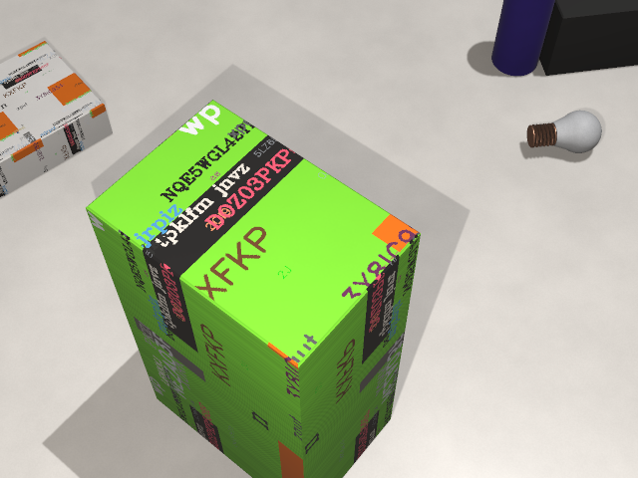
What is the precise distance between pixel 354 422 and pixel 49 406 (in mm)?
164

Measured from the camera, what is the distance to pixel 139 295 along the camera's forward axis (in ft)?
1.14

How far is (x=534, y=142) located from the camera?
529mm

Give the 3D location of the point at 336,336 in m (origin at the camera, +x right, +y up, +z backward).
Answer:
(0.006, -0.032, -0.298)

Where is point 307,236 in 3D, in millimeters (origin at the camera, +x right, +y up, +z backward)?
(-4, 1, -310)

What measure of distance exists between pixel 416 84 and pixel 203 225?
0.30m

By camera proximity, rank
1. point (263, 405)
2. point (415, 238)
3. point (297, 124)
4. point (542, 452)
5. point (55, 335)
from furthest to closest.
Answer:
point (297, 124), point (55, 335), point (542, 452), point (263, 405), point (415, 238)

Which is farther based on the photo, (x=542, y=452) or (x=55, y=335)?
(x=55, y=335)

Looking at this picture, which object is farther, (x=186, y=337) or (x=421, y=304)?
(x=421, y=304)

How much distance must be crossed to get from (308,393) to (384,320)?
1.77 inches

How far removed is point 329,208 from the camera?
316 mm

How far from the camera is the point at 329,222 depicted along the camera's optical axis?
1.027ft

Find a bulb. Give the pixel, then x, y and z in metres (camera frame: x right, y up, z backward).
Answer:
(567, 132), at (0.144, 0.062, -0.526)

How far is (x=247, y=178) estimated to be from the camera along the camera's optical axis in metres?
0.32

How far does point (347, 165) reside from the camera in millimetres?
538

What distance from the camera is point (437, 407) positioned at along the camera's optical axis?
45.3 cm

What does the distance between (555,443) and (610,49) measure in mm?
259

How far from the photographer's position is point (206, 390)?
37.8 centimetres
